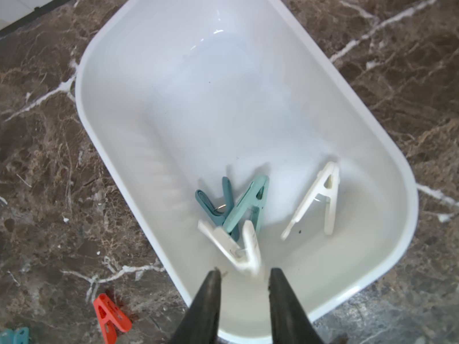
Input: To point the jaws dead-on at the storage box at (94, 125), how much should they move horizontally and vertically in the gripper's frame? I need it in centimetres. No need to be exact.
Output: The alignment correction needed for the storage box at (94, 125) in the gripper's own frame is 12 centimetres left and 5 centimetres up.
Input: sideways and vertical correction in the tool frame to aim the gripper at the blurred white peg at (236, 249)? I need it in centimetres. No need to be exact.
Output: The sideways and vertical offset from the gripper's axis to the blurred white peg at (236, 249) is 1 centimetre left and 5 centimetres down.
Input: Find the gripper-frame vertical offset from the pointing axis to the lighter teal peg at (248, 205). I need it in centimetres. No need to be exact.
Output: The up/down move of the end effector in its own frame that lines it up with the lighter teal peg at (248, 205) is 2 centimetres down.
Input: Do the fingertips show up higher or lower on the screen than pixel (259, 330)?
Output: The fingertips are higher in the shot.
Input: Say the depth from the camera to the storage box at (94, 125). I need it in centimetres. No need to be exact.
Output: About 15 centimetres from the camera.
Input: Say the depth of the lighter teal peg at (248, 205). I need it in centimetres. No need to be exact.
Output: About 19 centimetres from the camera.
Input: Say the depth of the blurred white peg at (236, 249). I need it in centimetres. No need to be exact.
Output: About 17 centimetres from the camera.
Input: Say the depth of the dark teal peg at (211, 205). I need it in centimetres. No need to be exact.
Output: About 19 centimetres from the camera.
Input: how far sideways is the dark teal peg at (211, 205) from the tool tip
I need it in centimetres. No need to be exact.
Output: 3 centimetres left to line up with the dark teal peg at (211, 205).
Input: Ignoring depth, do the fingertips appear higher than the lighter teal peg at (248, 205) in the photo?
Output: No.
